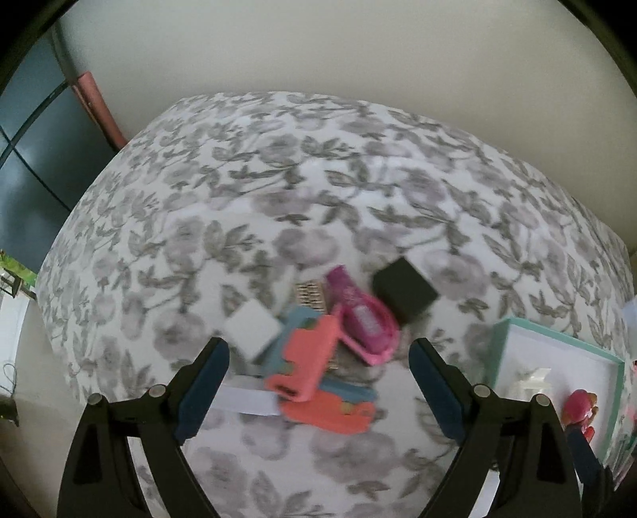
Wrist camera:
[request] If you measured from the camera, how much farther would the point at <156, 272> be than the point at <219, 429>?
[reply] 7.7 centimetres
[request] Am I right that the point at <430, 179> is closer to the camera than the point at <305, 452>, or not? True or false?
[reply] false
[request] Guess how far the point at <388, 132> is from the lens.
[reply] 32.5 centimetres
